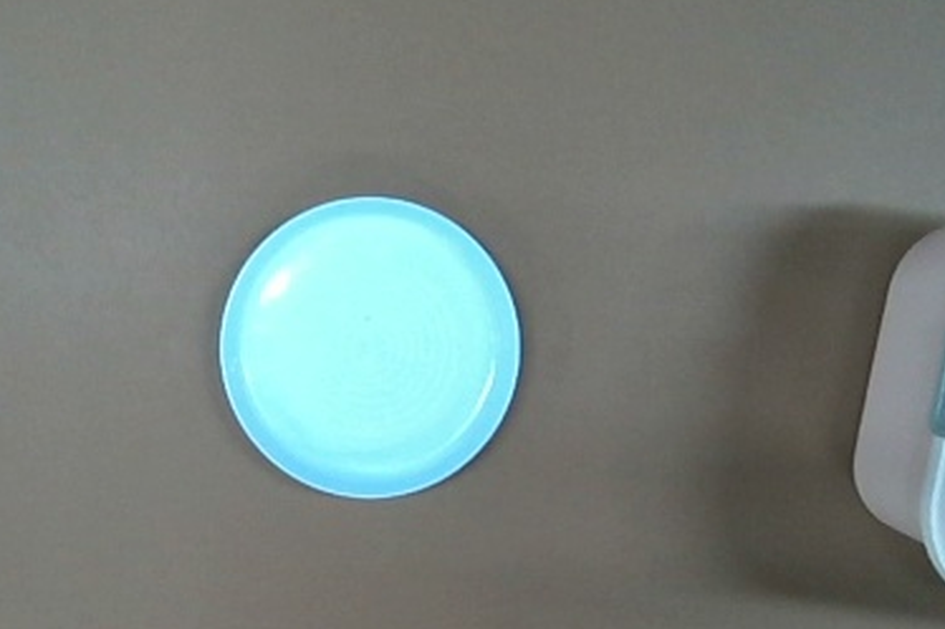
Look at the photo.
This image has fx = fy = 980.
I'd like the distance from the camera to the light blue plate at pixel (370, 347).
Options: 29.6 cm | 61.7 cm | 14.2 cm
61.7 cm
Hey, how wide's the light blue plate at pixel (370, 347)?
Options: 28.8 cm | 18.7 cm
18.7 cm
